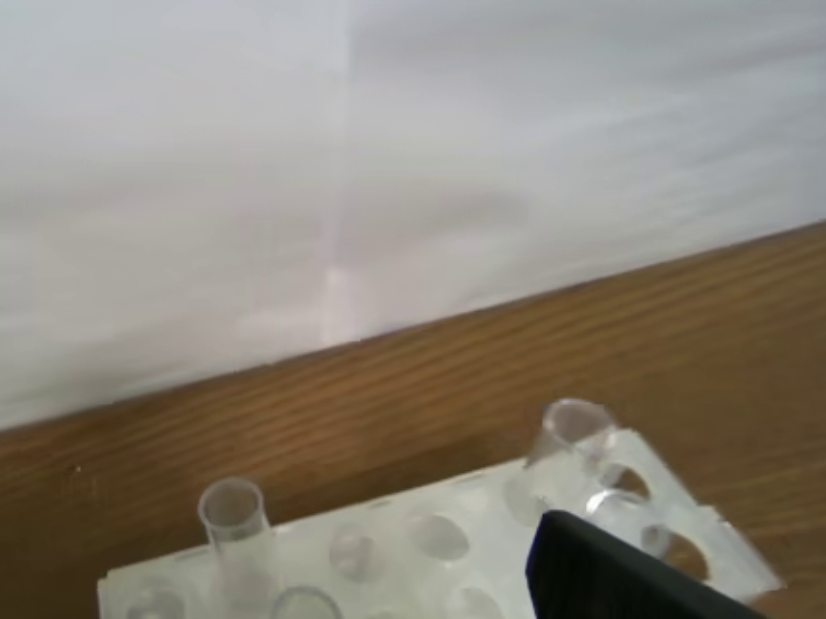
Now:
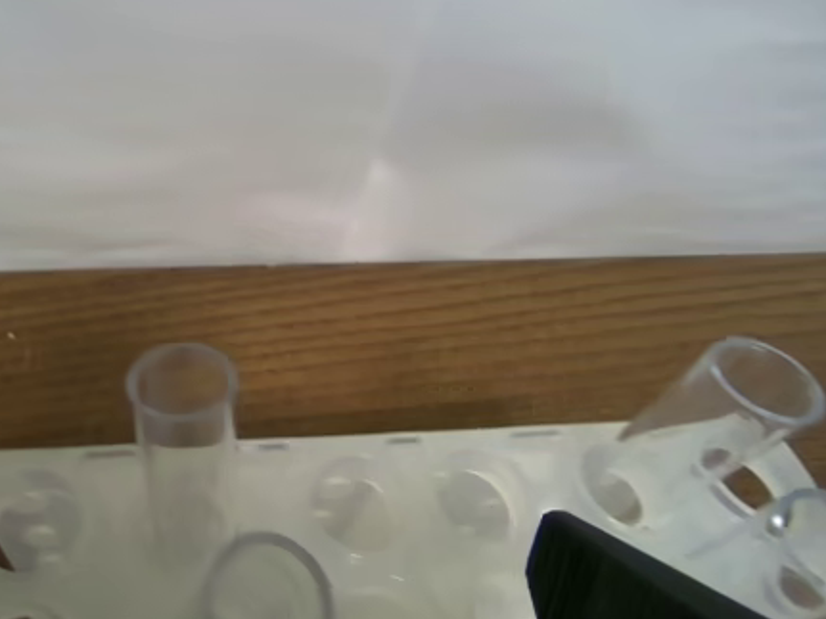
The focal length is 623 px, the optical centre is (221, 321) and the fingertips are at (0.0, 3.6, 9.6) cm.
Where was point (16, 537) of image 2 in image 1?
out of view
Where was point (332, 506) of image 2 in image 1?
[349, 556]
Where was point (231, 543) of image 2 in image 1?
[279, 597]
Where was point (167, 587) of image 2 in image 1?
out of view
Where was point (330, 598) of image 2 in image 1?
out of view
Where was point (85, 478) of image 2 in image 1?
[180, 574]
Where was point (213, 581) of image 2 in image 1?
out of view
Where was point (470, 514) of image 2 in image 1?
[435, 544]
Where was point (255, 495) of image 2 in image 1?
[292, 560]
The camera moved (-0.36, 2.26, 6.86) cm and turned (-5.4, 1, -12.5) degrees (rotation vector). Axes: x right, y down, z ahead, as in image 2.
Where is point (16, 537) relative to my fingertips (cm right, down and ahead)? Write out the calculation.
In image 1: out of view, so can't triangulate
Estimated depth ~ 12.0 cm
Right of the camera = (x - centre x) * depth / focal length = (16 - 221) * 12.0 / 623 = -3.9 cm
Down from the camera = (y - centre y) * depth / focal length = (537 - 321) * 12.0 / 623 = 4.2 cm
Offset = (right, down, depth) - fingertips = (-3.9, 4.2, 12.0) - (0.0, 3.6, 9.6) = (-3.9, 0.6, 2.4) cm
Would closing now pinch that exact spot? no
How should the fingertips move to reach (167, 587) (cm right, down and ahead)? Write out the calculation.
In image 1: out of view, so can't triangulate
Estimated depth ~ 11.7 cm
Right of the camera = (x - centre x) * depth / focal length = (167 - 221) * 11.7 / 623 = -1.0 cm
Down from the camera = (y - centre y) * depth / focal length = (587 - 321) * 11.7 / 623 = 5.0 cm
Offset = (right, down, depth) - fingertips = (-1.0, 5.0, 11.7) - (0.0, 3.6, 9.6) = (-1.0, 1.4, 2.1) cm
Would closing now pinch that exact spot? no
